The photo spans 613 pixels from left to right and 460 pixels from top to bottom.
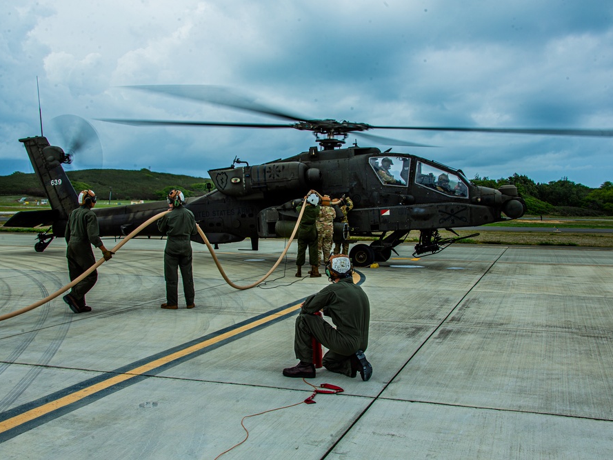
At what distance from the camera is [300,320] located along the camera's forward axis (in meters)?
4.92

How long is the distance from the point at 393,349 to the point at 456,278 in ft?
18.8

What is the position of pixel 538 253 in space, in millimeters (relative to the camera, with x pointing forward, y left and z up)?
(16558, -7432, -751)

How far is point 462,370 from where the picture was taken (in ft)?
16.4

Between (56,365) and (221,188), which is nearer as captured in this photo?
(56,365)

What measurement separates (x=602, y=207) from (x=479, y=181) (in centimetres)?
2061

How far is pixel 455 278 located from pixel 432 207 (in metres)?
2.05

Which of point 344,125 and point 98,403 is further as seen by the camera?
point 344,125

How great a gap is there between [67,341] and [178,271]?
7050 mm

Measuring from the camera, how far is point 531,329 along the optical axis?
6.62 meters

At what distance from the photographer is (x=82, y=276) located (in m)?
7.40

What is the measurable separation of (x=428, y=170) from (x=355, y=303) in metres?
8.48

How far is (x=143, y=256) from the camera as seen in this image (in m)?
15.9

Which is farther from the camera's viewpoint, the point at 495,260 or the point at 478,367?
the point at 495,260

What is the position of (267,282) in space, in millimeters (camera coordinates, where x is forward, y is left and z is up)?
(10684, 810, -1081)

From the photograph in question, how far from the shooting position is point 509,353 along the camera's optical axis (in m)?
5.58

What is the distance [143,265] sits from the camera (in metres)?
13.5

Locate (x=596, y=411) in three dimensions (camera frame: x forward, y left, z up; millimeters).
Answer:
(3966, -2231, -1394)

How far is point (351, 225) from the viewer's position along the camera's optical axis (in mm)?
12948

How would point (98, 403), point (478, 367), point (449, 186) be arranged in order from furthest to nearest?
point (449, 186) → point (478, 367) → point (98, 403)

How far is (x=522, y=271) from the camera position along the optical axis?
40.1ft

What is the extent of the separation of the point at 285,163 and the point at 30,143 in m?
8.45

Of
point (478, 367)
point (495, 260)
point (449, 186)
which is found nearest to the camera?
point (478, 367)
